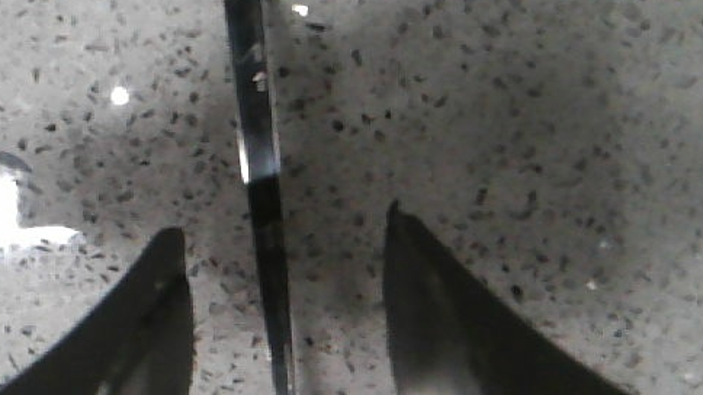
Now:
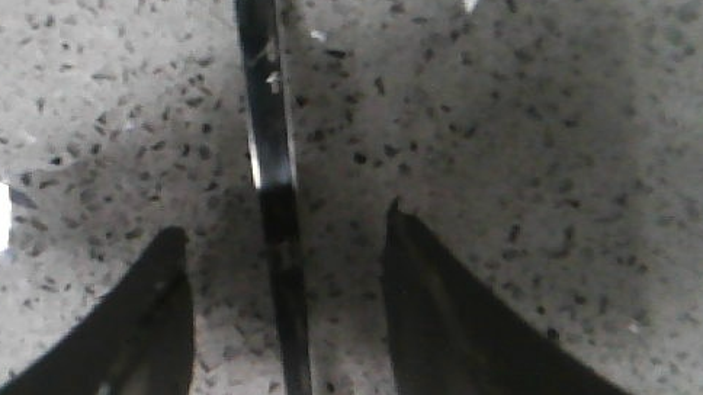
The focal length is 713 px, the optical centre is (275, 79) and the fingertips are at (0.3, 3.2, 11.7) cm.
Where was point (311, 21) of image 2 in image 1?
out of view
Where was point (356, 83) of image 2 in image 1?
[335, 55]
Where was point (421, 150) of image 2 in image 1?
[395, 118]
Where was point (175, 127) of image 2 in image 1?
[163, 96]
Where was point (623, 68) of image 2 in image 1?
[583, 42]
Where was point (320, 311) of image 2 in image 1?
[299, 269]
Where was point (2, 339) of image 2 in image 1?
out of view
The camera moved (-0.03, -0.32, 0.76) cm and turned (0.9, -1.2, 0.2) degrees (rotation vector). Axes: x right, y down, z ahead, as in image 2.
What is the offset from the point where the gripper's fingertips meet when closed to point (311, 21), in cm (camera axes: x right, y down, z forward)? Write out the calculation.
Same point in image 1: out of view, so can't triangulate
Estimated depth ≈ 12.5 cm
Right of the camera = (x − centre x) × depth ÷ focal length = (311 − 275) × 12.5 ÷ 713 = 0.6 cm
Down from the camera = (y − centre y) × depth ÷ focal length = (21 − 79) × 12.5 ÷ 713 = -1.0 cm
Offset = (right, down, depth) − fingertips = (0.6, -1.0, 12.5) − (0.3, 3.2, 11.7) = (0.3, -4.2, 0.8) cm
Between the fingers? no
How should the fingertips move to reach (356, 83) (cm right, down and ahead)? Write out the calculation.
Same point in image 1: (335, 55)
Lens distortion: small
Corrected for the turn = (335, 55) rotated by (-0.9, 1.2, -0.2) degrees = (350, 66)
Shift in y = 66 − 83 = -17 px
Pixels from centre = 66 − 79 = -13 px
Depth = (focal length × move down − pixels from centre × move ahead) ÷ shift = (713 × (-0.32) − (-13) × 0.76) ÷ (-17) = (-228.16 − (-9.88)) ÷ (-17) = -218.28 ÷ (-17) = 12.8 cm
Right of the camera = (x − centre x) × depth ÷ focal length = (356 − 275) × 12.8 ÷ 713 = 1.5 cm
Down from the camera = (y − centre y) × depth ÷ focal length = (83 − 79) × 12.8 ÷ 713 = 0.1 cm
Offset = (right, down, depth) − fingertips = (1.5, 0.1, 12.8) − (0.3, 3.2, 11.7) = (1.2, -3.1, 1.1) cm
Between the fingers? no
